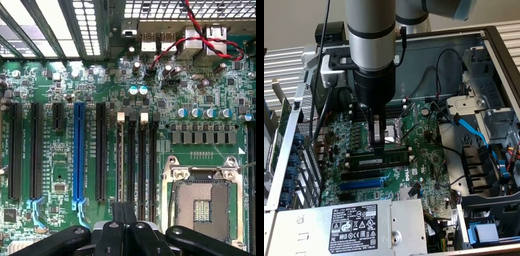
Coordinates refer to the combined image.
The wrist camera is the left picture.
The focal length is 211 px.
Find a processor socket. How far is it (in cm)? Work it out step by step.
Location: (200, 205)
Edges: (160, 202), (242, 202)
Apparent span = 242 - 160 = 82 px
Physical span ≈ 7.7 cm
Distance from the camera = focal length * physical span / apparent span = 211 * 7.7 / 82 = 19.8 cm
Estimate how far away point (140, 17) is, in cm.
16.5
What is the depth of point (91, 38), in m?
0.16
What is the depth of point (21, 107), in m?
0.20
